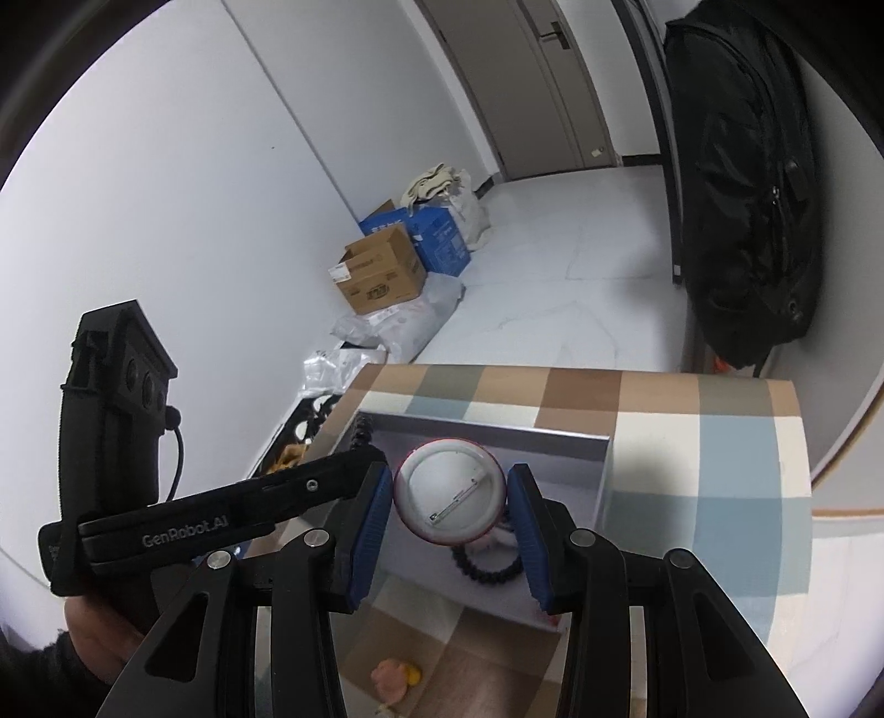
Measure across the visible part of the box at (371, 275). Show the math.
True size ~ 28.9 cm
Endpoints: (341, 290), (416, 254)
Apparent size = sqrt((416 - 341)**2 + (290 - 254)**2) = 83 px
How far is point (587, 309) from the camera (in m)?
0.961
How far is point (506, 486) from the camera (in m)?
0.122
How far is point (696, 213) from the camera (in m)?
0.277
